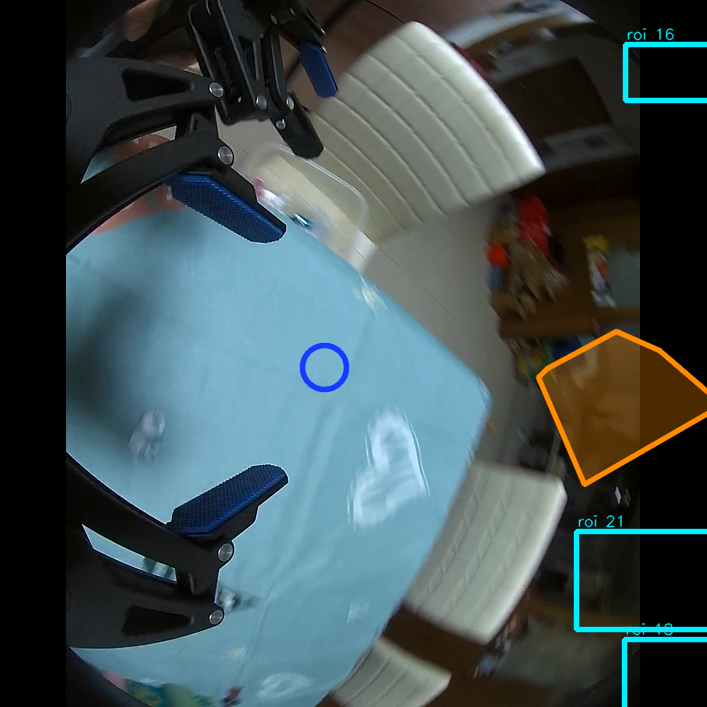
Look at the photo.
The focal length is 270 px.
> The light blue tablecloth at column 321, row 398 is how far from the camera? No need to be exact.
about 300 mm
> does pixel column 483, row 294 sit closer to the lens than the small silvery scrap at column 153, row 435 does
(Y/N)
N
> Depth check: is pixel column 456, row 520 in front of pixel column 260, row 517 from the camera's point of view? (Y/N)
N
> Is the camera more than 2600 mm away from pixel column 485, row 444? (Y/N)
N
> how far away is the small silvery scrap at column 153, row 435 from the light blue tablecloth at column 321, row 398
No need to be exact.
about 186 mm
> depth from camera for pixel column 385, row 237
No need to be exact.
about 692 mm
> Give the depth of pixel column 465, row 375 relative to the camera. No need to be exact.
about 463 mm
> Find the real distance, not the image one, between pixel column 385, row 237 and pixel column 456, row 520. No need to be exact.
about 729 mm
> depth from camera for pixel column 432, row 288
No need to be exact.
about 1589 mm
